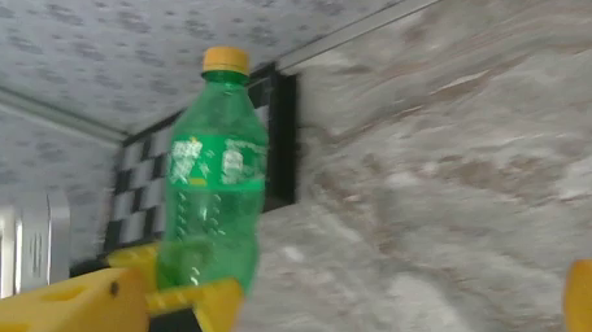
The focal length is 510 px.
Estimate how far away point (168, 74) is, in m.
0.80
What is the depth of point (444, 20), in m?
0.56
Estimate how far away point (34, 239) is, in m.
0.24
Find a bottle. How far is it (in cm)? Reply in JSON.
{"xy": [220, 135], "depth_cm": 30.6}
